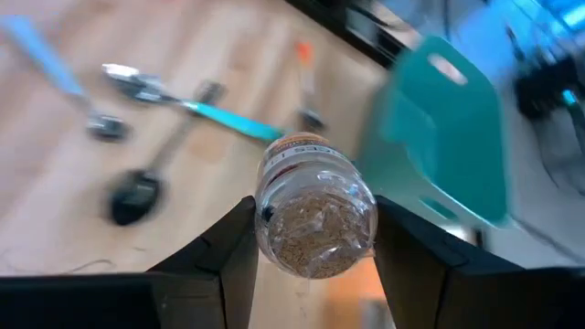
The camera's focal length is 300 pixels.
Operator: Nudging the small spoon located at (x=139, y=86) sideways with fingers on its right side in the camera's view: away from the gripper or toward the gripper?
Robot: away from the gripper
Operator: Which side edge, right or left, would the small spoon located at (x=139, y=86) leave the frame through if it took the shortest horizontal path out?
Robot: left
